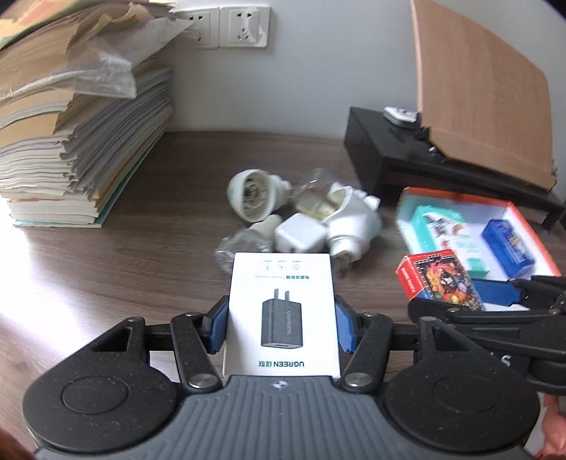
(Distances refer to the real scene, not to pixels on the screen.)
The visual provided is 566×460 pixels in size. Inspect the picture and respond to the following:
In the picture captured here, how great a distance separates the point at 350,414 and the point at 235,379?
3.1 cm

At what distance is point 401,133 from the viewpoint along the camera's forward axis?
34.6cm

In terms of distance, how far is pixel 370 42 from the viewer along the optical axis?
34.6 cm

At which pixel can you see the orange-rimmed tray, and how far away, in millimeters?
(460, 202), 305 millimeters

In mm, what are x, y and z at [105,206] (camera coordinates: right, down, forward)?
(-232, -48, 290)

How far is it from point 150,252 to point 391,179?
0.968 ft

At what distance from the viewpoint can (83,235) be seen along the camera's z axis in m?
0.26

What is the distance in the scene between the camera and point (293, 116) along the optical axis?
459 millimetres

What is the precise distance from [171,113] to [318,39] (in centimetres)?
30.7

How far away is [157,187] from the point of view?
0.33m

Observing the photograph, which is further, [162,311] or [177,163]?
[177,163]

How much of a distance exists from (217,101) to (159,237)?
310 mm

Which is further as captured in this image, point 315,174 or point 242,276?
point 315,174

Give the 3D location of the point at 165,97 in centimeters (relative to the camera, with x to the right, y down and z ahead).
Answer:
(-21.7, -26.9, 40.4)

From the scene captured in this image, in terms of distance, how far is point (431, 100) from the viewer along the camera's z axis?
0.28 meters

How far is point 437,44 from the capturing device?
25.6 cm

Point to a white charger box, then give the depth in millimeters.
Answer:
(283, 311), 131 millimeters

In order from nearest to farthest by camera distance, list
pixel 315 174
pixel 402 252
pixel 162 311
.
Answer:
pixel 162 311 < pixel 315 174 < pixel 402 252

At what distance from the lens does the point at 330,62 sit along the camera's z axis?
38.1cm

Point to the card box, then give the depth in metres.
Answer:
[437, 280], 0.169 metres
